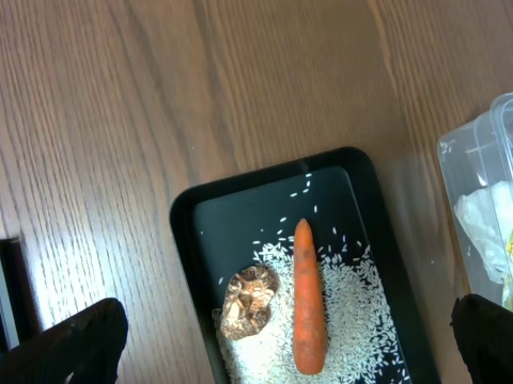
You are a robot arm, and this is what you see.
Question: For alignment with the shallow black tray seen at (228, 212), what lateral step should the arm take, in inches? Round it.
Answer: 2 to the left

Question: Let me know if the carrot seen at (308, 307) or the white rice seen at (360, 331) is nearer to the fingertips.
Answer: carrot

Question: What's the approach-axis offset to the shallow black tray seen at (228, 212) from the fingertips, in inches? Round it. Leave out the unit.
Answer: 8

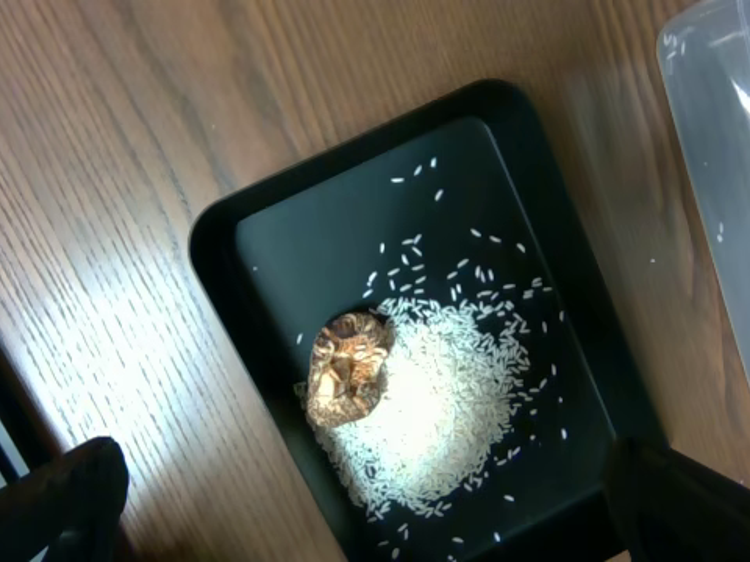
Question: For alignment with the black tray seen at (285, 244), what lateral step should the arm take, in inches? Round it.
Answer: 2 to the left

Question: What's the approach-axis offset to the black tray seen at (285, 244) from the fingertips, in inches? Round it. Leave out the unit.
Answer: 8

